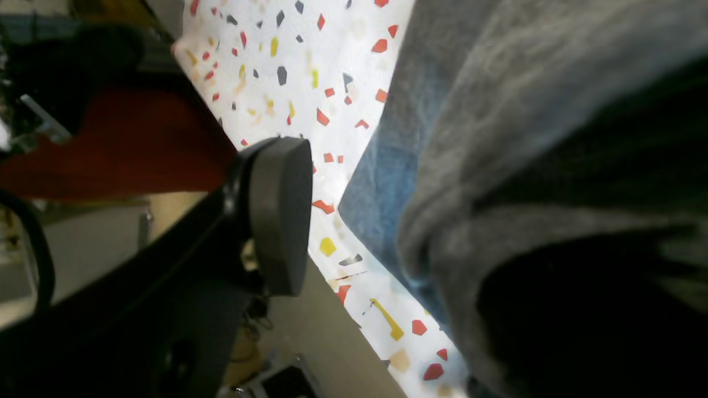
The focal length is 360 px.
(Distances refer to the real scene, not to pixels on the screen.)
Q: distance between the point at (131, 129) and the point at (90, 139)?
63 mm.
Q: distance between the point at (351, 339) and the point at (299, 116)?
1487 mm.
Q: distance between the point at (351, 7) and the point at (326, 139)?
80 mm.
